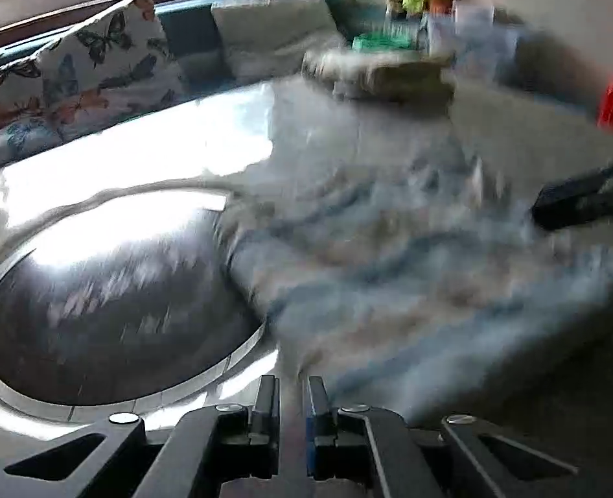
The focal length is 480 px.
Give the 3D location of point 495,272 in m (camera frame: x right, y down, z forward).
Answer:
(0.105, 0.012, 0.253)

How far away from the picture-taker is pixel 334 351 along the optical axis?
208 millimetres

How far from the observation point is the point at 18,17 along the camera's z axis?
6.656 feet

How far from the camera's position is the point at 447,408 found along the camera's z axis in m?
0.171

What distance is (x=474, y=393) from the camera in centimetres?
17.7

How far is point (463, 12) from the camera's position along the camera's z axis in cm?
170.7

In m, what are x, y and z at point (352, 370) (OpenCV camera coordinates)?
(0.019, 0.049, 0.192)

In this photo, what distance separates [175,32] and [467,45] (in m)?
1.246

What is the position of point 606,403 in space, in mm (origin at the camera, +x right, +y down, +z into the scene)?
(161, 80, 211)

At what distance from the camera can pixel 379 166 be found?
0.447 meters

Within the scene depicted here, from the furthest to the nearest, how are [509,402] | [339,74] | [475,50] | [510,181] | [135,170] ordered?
[475,50]
[339,74]
[135,170]
[510,181]
[509,402]

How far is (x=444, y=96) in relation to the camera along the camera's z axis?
2.090ft

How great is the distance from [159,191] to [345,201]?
20.0cm

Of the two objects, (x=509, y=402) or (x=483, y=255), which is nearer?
(x=509, y=402)

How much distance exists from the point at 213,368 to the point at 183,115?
448 millimetres

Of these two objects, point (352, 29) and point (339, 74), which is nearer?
point (339, 74)

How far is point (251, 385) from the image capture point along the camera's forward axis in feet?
0.792

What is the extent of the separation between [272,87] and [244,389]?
21.71 inches

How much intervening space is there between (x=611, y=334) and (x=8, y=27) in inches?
97.31

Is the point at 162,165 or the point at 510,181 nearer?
the point at 510,181

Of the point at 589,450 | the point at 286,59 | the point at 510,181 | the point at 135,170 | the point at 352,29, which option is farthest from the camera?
the point at 352,29

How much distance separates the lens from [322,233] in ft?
0.986

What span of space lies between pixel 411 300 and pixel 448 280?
1.13 inches
